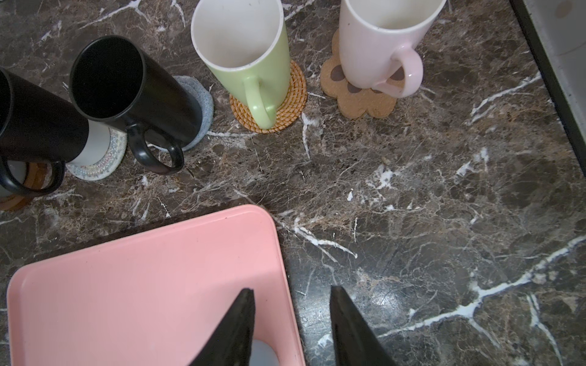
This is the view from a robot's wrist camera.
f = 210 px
Measured left/right from the fingertips, the paw coaster located at 358,98 sits 8 cm to the right.
Measured left/right from the fingertips, the whitish located at 101,158 sits 27 cm to the left.
Measured left/right from the fingertips, the light green cup located at 250,47 sits 5 cm to the left.
Measured left/right from the fingertips, the white-pink cup located at 380,41 sits 7 cm to the right.
